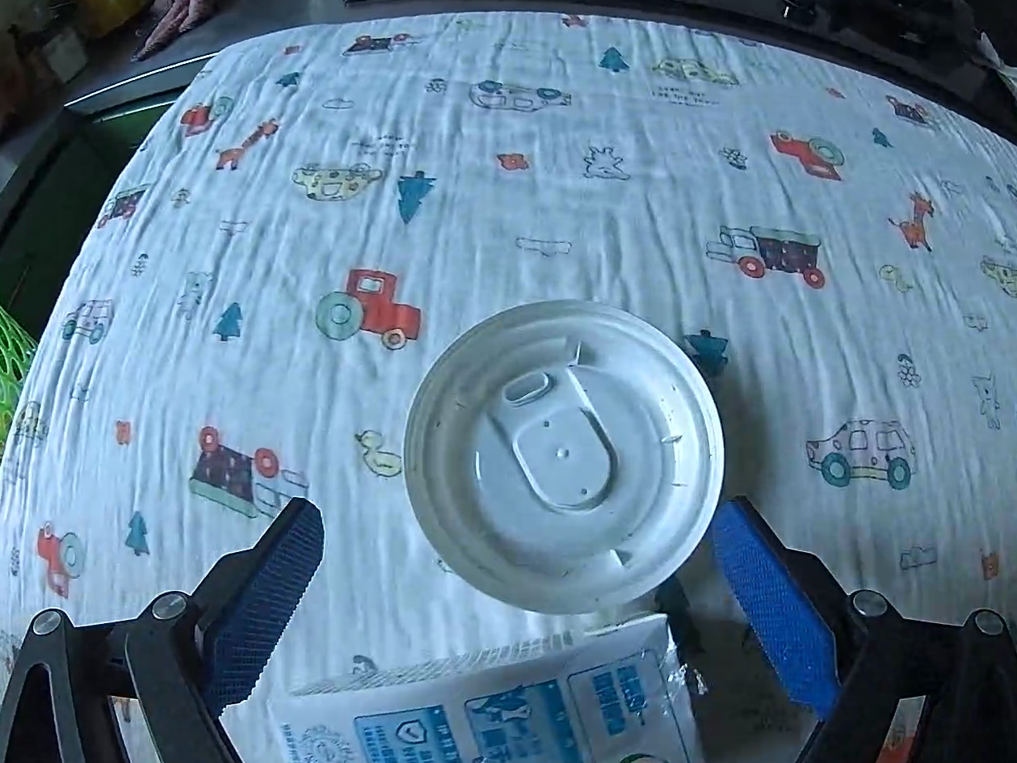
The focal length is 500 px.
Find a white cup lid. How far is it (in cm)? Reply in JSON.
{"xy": [563, 440], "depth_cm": 16.0}
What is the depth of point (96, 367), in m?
0.190
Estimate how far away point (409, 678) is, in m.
0.107
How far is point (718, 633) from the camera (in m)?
0.133
